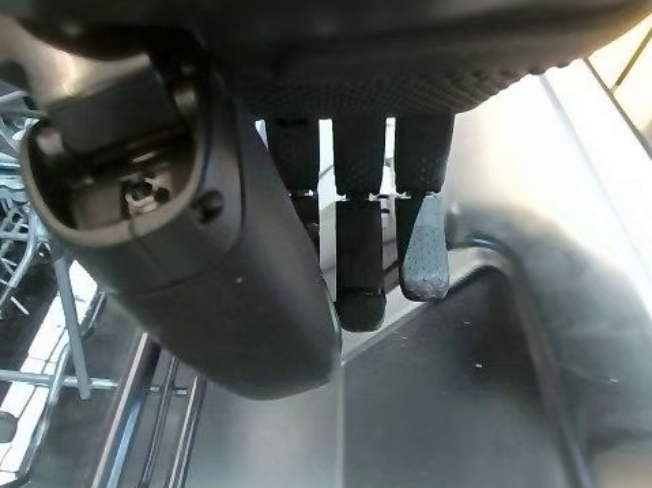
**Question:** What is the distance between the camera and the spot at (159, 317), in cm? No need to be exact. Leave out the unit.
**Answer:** 6

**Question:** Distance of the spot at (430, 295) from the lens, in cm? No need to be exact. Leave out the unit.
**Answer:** 12

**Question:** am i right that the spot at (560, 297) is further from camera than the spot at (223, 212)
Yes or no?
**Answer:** yes

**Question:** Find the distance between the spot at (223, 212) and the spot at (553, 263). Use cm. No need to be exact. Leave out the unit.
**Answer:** 13

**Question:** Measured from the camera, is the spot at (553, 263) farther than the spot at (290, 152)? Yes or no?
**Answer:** yes

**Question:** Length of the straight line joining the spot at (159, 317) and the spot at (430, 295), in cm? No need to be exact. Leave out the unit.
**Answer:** 8

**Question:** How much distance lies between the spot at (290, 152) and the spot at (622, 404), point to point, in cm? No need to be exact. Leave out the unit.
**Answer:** 11

